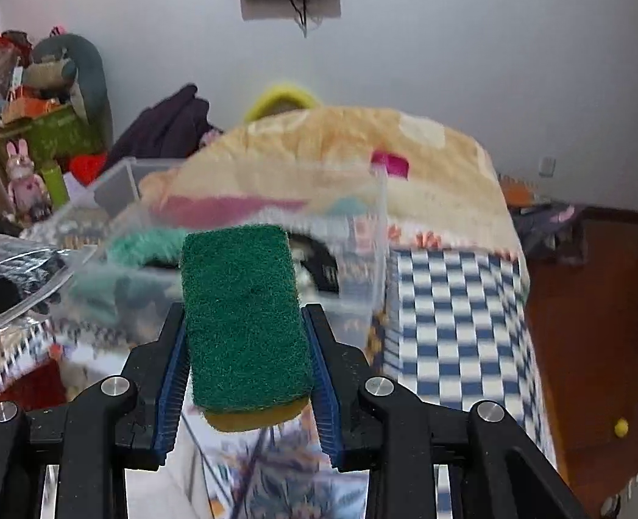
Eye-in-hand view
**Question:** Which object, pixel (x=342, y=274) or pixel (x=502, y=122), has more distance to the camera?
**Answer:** Pixel (x=502, y=122).

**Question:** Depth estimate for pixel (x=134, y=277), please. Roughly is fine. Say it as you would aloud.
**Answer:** Twenty centimetres.

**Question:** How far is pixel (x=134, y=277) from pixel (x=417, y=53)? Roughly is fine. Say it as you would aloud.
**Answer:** One hundred fifty-four centimetres.

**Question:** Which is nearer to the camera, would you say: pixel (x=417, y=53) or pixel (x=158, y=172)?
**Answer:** Pixel (x=158, y=172).

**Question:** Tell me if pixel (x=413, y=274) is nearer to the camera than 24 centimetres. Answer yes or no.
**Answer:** No.

